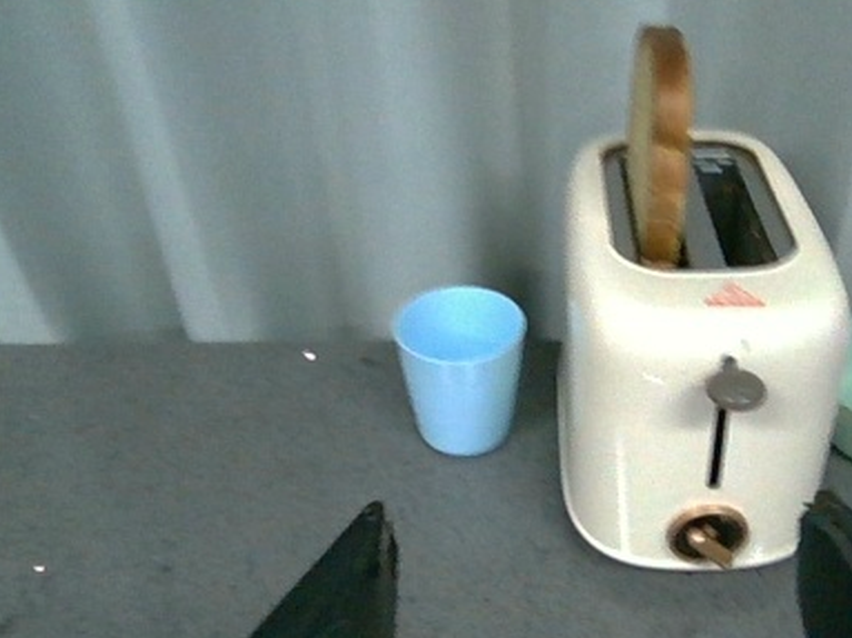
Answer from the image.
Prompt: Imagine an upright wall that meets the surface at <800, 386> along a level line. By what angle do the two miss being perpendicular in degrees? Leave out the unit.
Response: 86

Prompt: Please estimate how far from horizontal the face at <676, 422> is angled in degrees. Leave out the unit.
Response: 89

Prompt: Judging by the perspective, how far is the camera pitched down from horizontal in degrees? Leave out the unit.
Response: 33

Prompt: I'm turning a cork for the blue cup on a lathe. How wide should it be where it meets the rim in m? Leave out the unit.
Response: 0.077

